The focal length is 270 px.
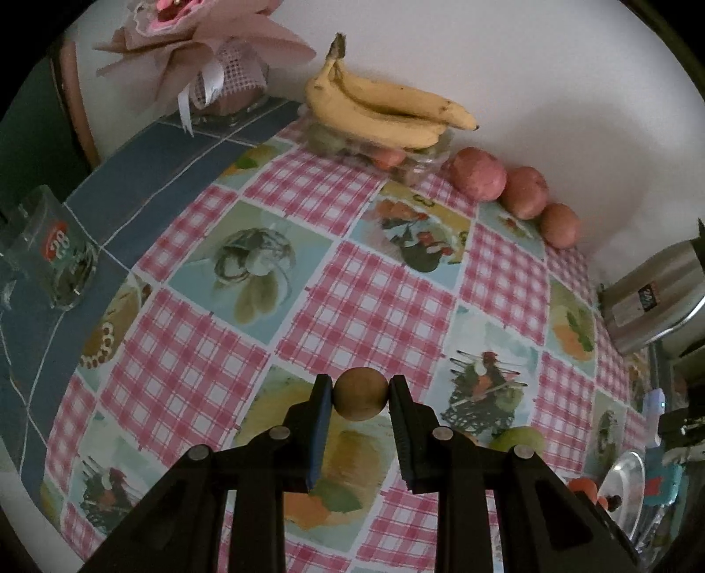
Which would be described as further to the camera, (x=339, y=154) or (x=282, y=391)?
(x=339, y=154)

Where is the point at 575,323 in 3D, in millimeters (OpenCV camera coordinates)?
(285, 17, 269)

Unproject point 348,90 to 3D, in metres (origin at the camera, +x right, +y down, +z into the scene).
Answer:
(-0.010, -0.260, 0.242)

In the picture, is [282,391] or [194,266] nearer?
[282,391]

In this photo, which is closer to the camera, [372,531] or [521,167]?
[372,531]

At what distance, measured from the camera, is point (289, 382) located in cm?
18.6

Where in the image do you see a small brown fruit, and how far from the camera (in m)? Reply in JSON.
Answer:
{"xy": [360, 394], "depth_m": 0.112}

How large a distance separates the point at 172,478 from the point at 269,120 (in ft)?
1.403

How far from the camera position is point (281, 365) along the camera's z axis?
19.0 cm

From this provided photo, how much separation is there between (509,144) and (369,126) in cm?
21.6

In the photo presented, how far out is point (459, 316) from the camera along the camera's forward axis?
0.236 m

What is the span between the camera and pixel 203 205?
9.13 inches

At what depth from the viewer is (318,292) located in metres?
0.219

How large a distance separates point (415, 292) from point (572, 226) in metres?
0.279

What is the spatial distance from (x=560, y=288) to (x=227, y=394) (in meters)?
0.393

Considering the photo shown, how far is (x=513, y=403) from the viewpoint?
212 millimetres

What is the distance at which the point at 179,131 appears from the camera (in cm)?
28.0

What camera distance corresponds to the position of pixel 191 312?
18.9cm
